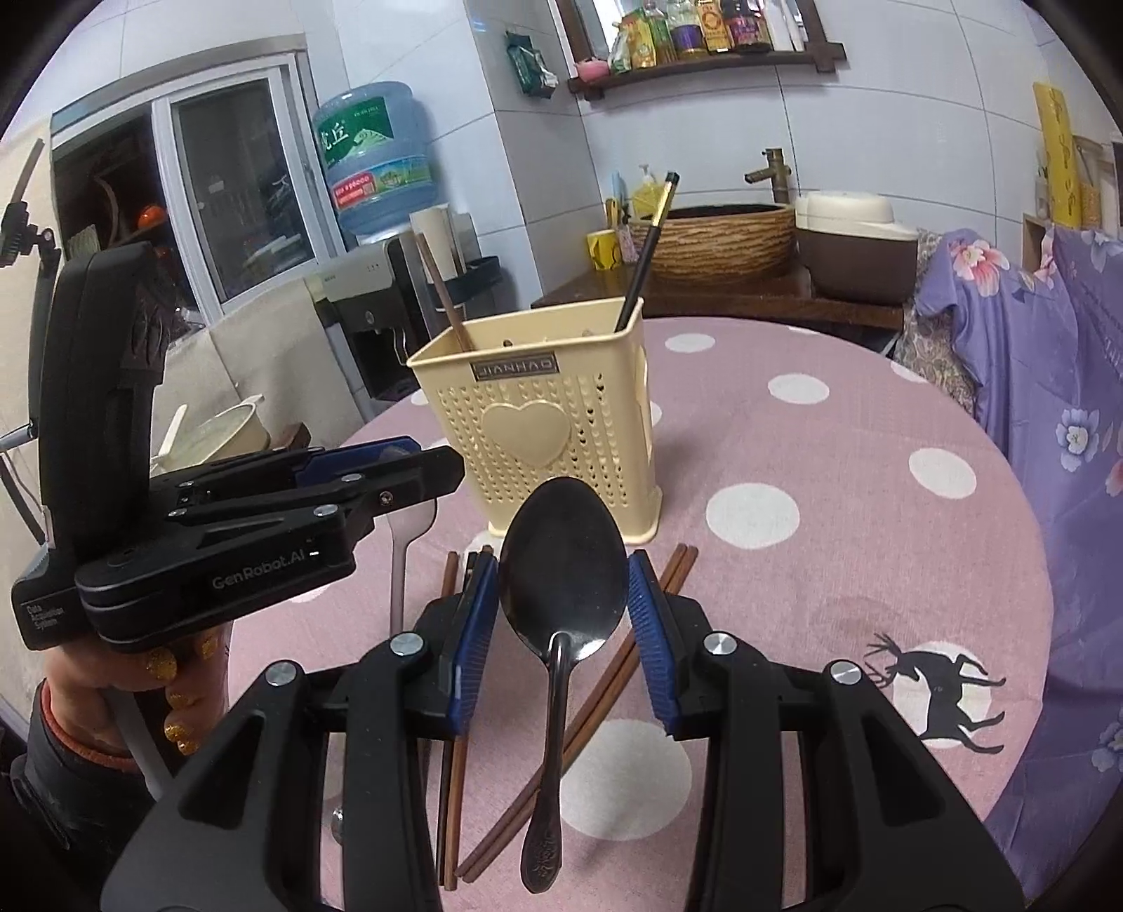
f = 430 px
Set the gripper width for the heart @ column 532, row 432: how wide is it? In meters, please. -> The heart @ column 532, row 432: about 0.051 m.
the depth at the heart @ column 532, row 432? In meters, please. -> About 0.261 m.
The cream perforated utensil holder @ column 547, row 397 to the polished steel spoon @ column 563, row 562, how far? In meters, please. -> About 0.141 m.
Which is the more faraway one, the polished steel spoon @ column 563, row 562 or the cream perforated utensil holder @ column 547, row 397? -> That's the cream perforated utensil holder.
